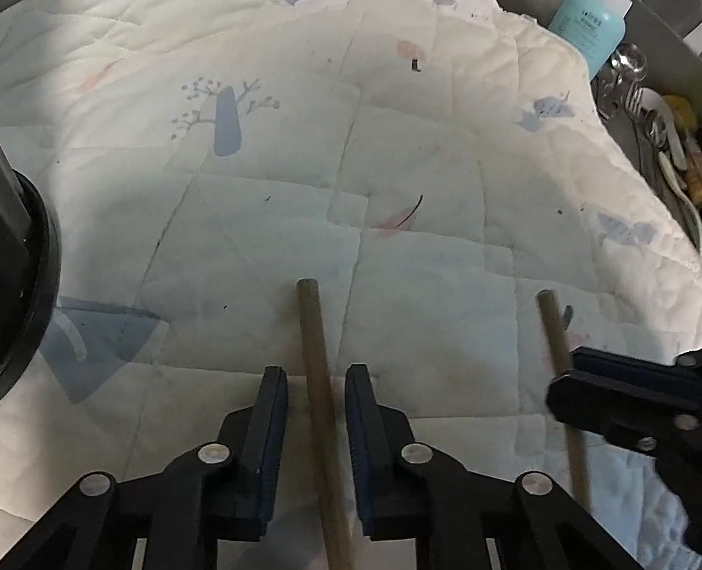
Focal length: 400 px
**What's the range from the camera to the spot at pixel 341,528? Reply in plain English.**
Depth: 11.0 cm.

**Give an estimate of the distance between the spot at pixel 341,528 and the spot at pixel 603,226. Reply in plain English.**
The distance is about 21.9 cm.

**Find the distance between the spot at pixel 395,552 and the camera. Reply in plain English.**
Maybe 10.9 cm.

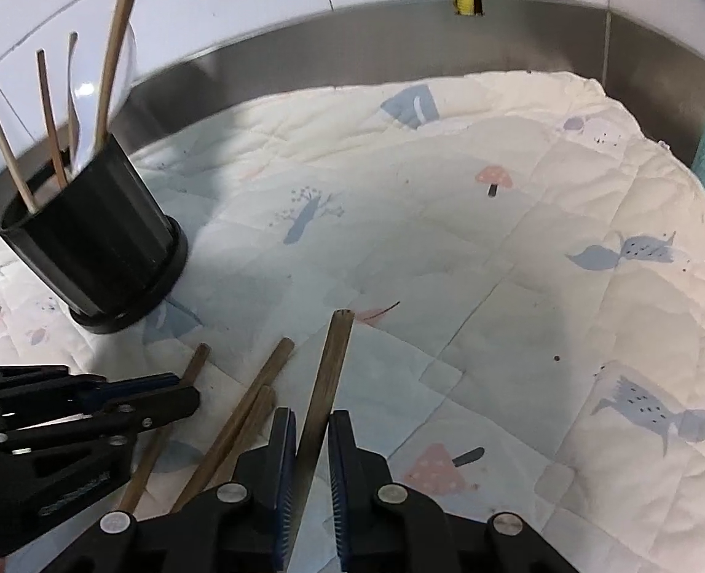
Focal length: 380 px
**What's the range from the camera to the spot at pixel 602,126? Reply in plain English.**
Depth: 25.6 cm.

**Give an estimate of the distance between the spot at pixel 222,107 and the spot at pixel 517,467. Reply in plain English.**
The distance is about 34.0 cm.

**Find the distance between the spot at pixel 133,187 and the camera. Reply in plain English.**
Maybe 20.8 cm.

